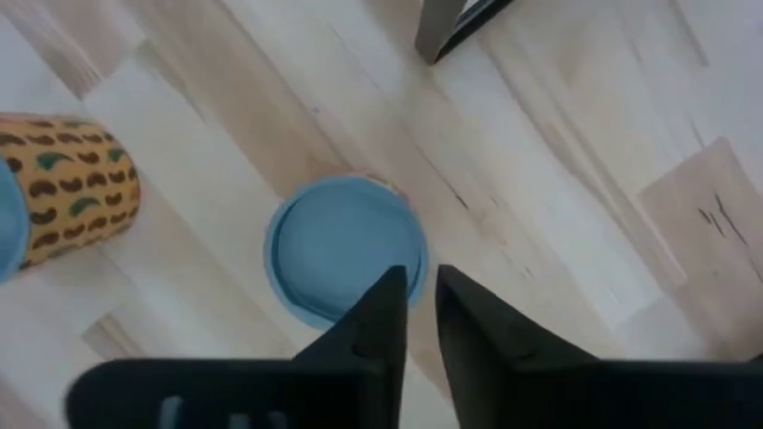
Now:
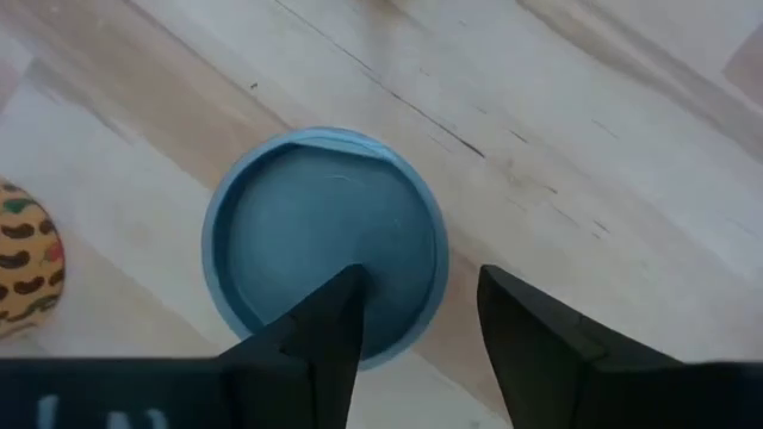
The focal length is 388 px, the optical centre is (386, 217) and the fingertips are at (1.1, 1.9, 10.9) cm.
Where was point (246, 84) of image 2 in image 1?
[310, 106]
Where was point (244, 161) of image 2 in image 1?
[309, 185]
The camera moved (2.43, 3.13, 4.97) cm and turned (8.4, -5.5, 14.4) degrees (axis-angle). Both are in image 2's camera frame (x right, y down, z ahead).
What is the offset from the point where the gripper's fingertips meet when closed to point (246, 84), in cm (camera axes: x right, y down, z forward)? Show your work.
Same point in image 1: (310, 106)
Lens distortion: small
Without the rotation = (310, 106) rotated by (-8.4, 5.5, -14.4) degrees = (332, 183)
Disparity in y = 183 - 84 = 99 px
Pixels from centre = 183 - 217 = -34 px
Depth = (focal length * move down - pixels from centre * move ahead) / disparity = (388 * 3.13 - (-34) * 4.97) / 99 = (1214.44 - (-168.98)) / 99 = 1383.42 / 99 = 14.0 cm
Right of the camera = (x - centre x) * depth / focal length = (246 - 386) * 14.0 / 388 = -5.1 cm
Down from the camera = (y - centre y) * depth / focal length = (84 - 217) * 14.0 / 388 = -4.8 cm
Offset = (right, down, depth) - fingertips = (-5.1, -4.8, 14.0) - (1.1, 1.9, 10.9) = (-6.2, -6.7, 3.1) cm
If I closed now, would that point be between the fingertips? no
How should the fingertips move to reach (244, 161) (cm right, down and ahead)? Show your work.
Same point in image 1: (309, 185)
Lens distortion: small
Without the rotation = (309, 185) rotated by (-8.4, 5.5, -14.4) degrees = (348, 257)
Disparity in x = 348 - 244 = 104 px
Pixels from centre = 348 - 386 = -38 px
Depth = (focal length * move right - pixels from centre * move ahead) / disparity = (388 * 2.43 - (-38) * 4.97) / 104 = (942.84 - (-188.86)) / 104 = 1131.7 / 104 = 10.9 cm
Right of the camera = (x - centre x) * depth / focal length = (244 - 386) * 10.9 / 388 = -4.0 cm
Down from the camera = (y - centre y) * depth / focal length = (161 - 217) * 10.9 / 388 = -1.6 cm
Offset = (right, down, depth) - fingertips = (-4.0, -1.6, 10.9) - (1.1, 1.9, 10.9) = (-5.1, -3.5, 0.0) cm
If I closed now, would that point be between the fingertips? no
